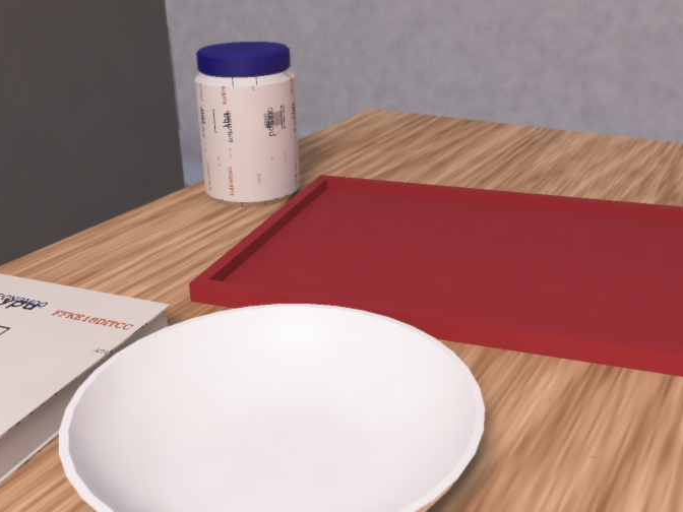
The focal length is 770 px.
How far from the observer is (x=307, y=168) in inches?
25.20

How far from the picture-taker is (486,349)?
1.203 ft

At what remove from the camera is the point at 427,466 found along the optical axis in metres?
0.270

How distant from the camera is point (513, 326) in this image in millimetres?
364

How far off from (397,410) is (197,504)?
0.281 ft

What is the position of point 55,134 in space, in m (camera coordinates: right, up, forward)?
(-0.313, 0.133, 0.843)

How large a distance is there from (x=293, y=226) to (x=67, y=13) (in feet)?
1.559

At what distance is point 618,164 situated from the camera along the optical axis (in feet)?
2.072

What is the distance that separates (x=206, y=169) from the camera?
555 millimetres

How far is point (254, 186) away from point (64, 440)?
0.310m

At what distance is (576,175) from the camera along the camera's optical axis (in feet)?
1.992

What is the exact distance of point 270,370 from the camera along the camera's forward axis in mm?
333

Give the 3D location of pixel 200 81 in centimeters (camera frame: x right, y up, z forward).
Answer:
(-9.7, 12.0, 52.9)

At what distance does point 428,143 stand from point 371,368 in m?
0.410

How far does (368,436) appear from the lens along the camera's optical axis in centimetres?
30.1

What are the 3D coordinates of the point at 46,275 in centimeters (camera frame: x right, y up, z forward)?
(-17.4, -1.2, 45.5)

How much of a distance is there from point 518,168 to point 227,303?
31.3 centimetres

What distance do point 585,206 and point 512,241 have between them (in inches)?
2.95
